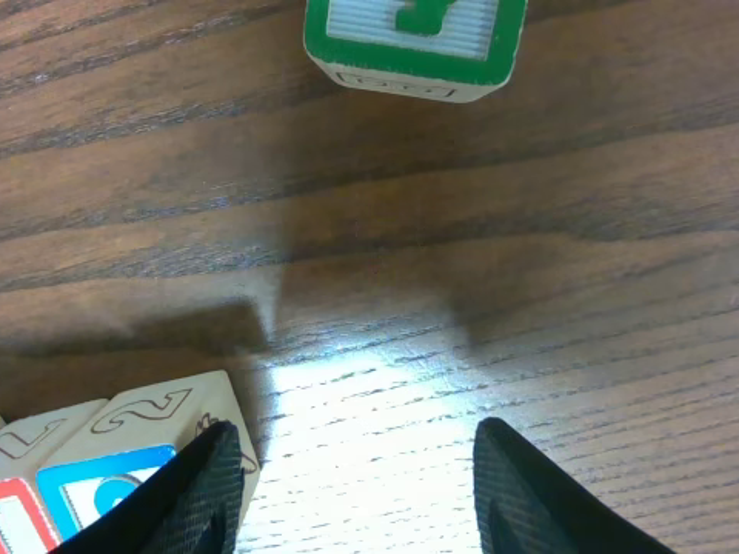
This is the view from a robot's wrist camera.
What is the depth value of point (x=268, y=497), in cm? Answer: 12.4 cm
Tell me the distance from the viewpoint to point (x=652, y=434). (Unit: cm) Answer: 11.5 cm
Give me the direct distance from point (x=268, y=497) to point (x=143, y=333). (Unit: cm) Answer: 5.1 cm
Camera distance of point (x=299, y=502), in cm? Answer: 12.4 cm
